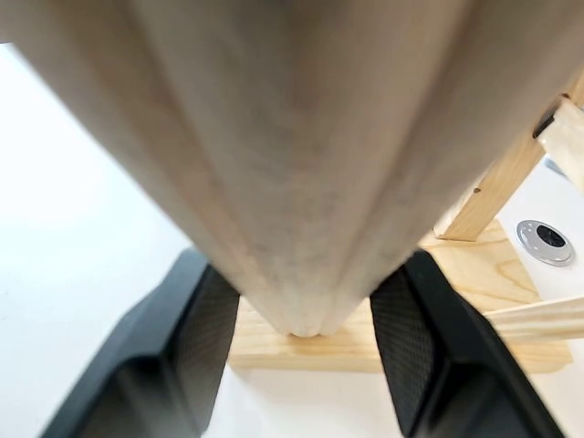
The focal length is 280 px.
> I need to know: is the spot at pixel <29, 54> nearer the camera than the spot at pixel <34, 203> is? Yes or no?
yes
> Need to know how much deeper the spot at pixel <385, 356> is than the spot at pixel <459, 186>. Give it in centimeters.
The depth of the spot at pixel <385, 356> exceeds that of the spot at pixel <459, 186> by 3.0 cm.
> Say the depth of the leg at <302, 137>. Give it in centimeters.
The distance from the camera to the leg at <302, 137> comes out to 4.1 cm.
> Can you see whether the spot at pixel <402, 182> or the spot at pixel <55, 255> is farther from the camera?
Depth comparison of the spot at pixel <402, 182> and the spot at pixel <55, 255>: the farther is the spot at pixel <55, 255>.
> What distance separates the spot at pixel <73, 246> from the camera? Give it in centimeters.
Measured from the camera, the spot at pixel <73, 246> is 22.9 cm away.
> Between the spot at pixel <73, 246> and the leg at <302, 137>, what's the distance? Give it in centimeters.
Measured in 3D, the distance from the spot at pixel <73, 246> to the leg at <302, 137> is 26.6 cm.
